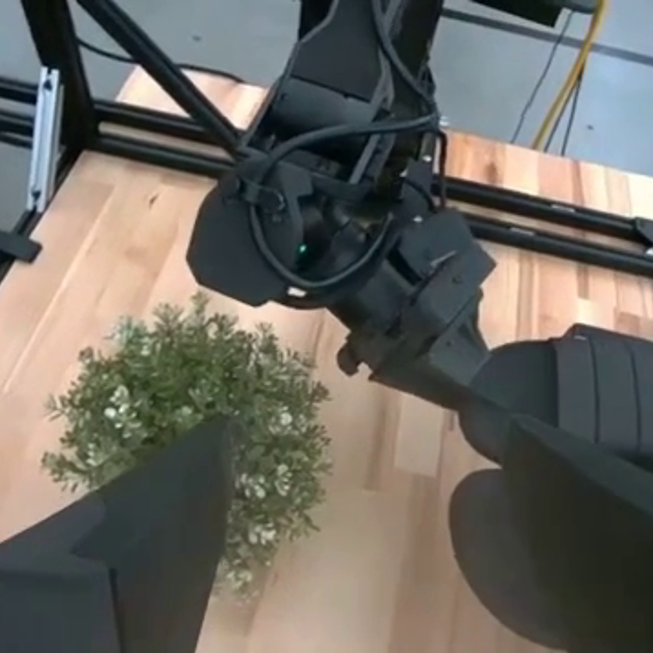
Operator: How far is the black slide seen at (599, 382) from my fingertips (centimetres)? Leave out the unit.
Robot: 32.8
